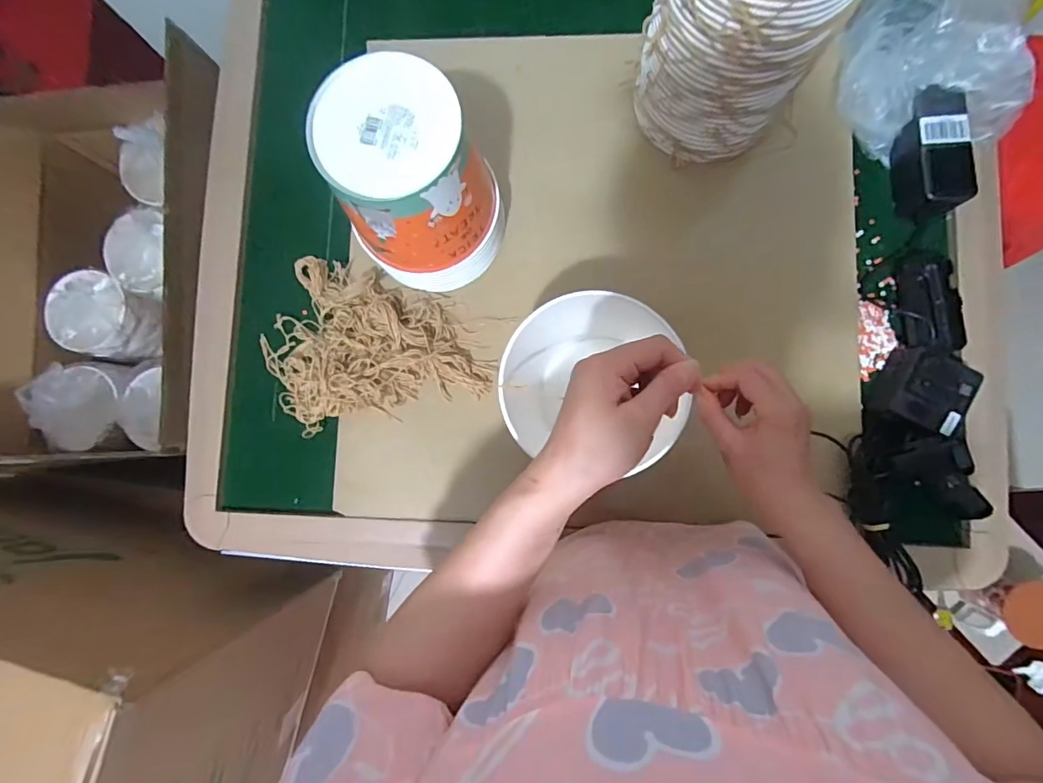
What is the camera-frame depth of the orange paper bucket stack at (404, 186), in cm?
49.3
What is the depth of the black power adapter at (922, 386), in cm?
51.4
